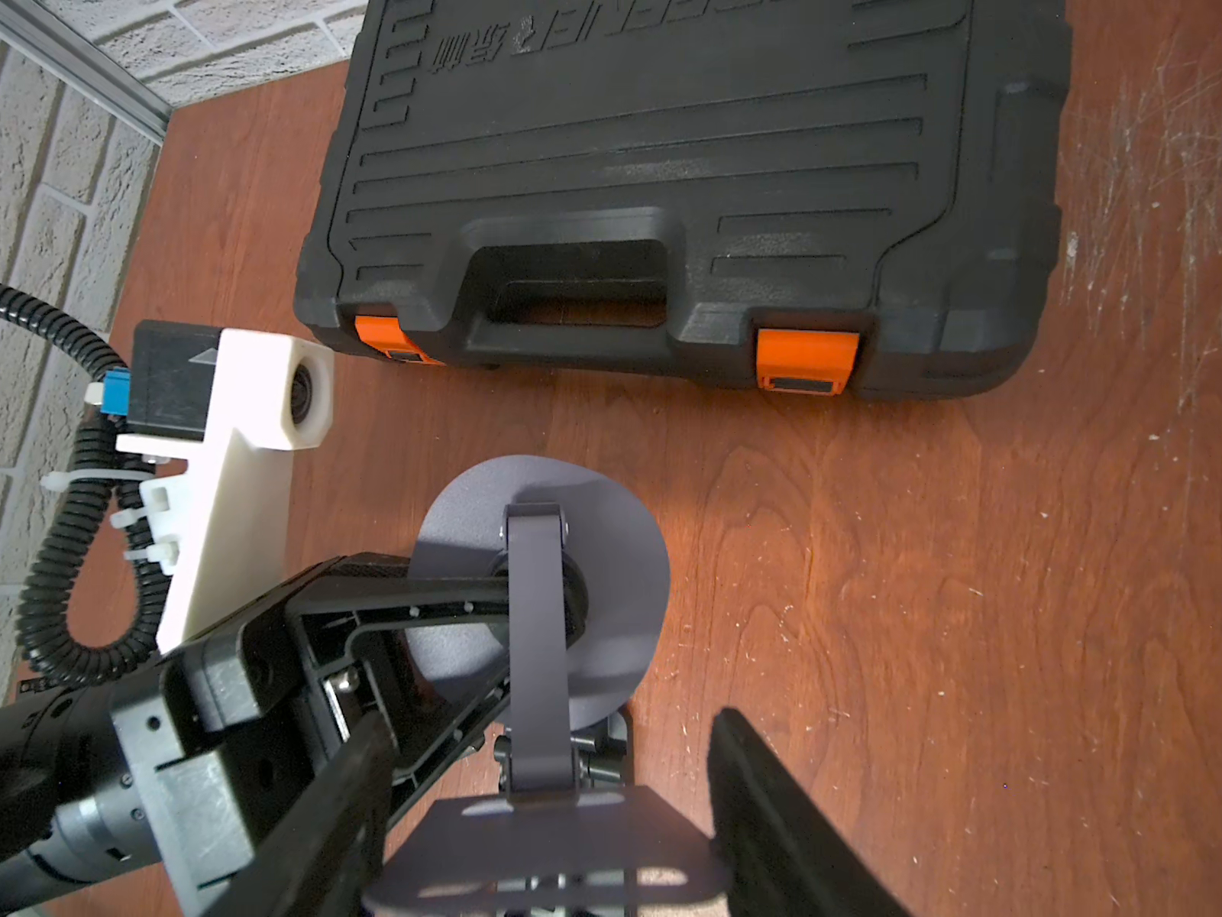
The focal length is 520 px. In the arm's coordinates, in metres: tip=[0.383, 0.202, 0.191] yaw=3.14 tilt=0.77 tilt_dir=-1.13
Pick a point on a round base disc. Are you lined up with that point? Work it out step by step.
Round base disc: pixel (617, 666)
Where the gripper would land, going straight down: (647, 673)
Offset right in the picture ~ -0.009 m
Offset up in the picture ~ 0.001 m
Picture right, in the arm's axes = (cos(yaw), sin(yaw)) = (cos(3.14), sin(3.14)) = (-1.000, 0.002)
Picture up, in the arm's axes = (-sin(yaw), cos(yaw)) = (-0.002, -1.000)
Move = offset right * picture right + offset up * picture up = -0.009 * (-1.000, 0.002) + 0.001 * (-0.002, -1.000) = (0.009, -0.001) m
Goal = tip + move = (0.383, 0.202) + (0.009, -0.001) = (0.392, 0.201) m
Distance to move = sqrt(0.009**2 + (-0.001)**2) = 0.009 m
Lined up (within 0.02 m)? 0.009 < 0.02, so yes
